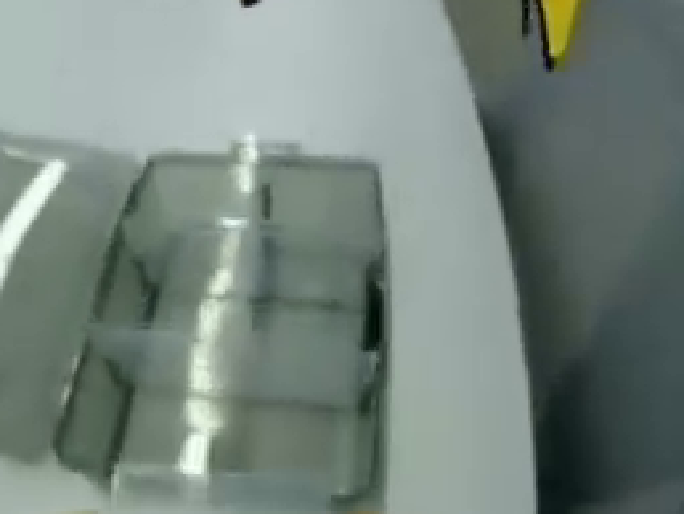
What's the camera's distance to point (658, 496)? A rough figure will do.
8 in.
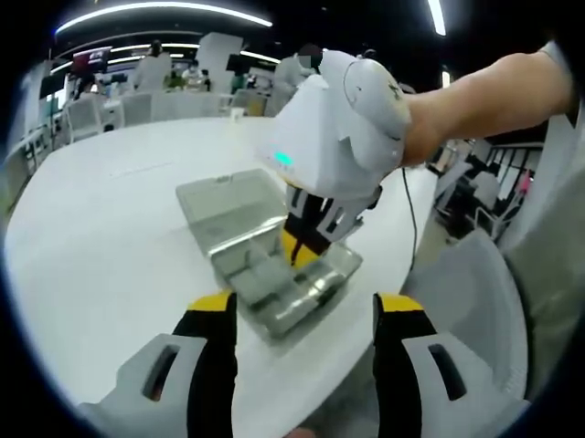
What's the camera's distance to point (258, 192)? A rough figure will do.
12 in.
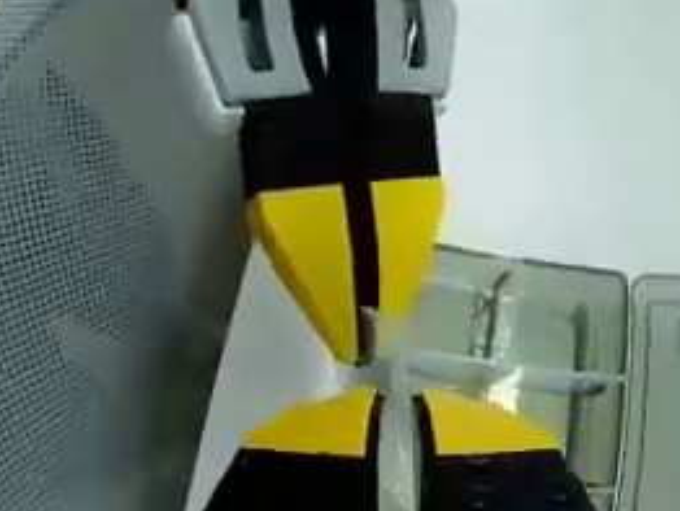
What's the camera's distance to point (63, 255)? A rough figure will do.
10 in.
